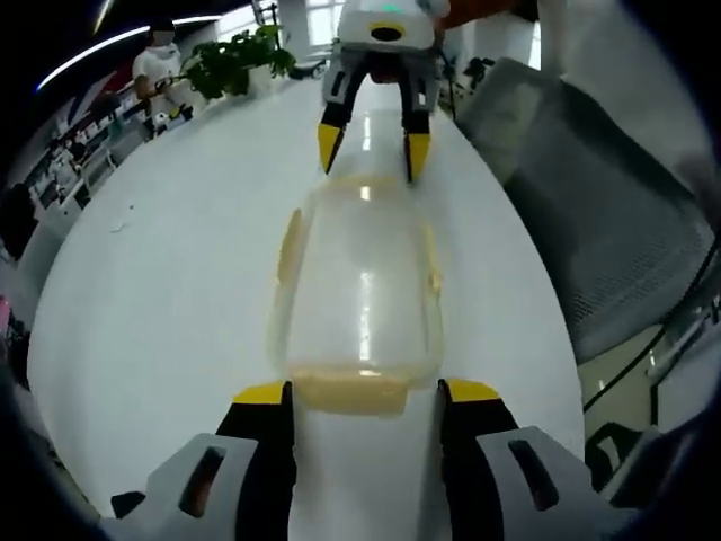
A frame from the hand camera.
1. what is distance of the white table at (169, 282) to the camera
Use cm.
17.7 cm
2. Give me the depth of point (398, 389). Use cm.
13.2 cm
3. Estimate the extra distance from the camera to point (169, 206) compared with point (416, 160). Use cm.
4.6 cm
